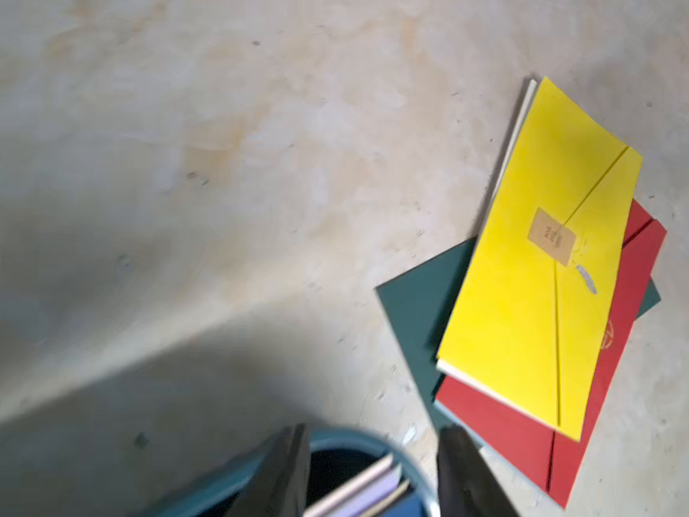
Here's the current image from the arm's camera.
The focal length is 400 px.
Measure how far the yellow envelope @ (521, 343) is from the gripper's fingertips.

18.9 cm

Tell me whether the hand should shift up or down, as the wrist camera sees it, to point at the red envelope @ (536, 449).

Down

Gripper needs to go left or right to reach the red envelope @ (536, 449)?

Right

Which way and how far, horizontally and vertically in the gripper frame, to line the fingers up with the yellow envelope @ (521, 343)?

Right: 9.2 cm and down: 9.6 cm

